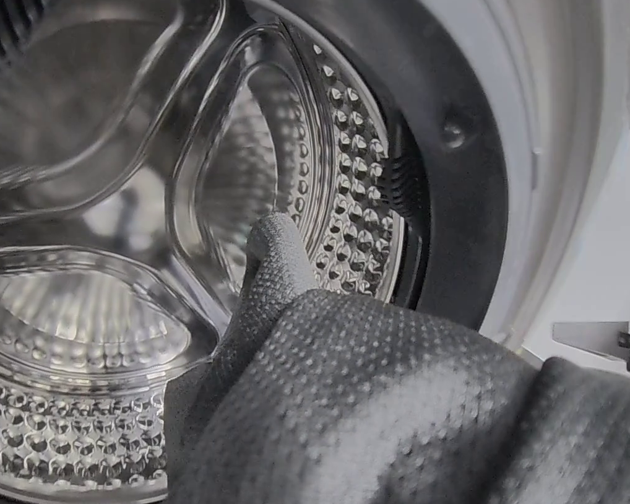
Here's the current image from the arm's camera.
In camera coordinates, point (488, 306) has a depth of 15 centimeters.
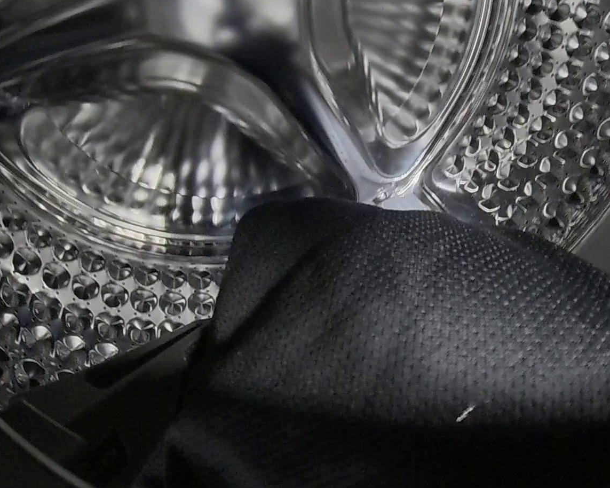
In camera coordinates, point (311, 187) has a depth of 27 centimeters.
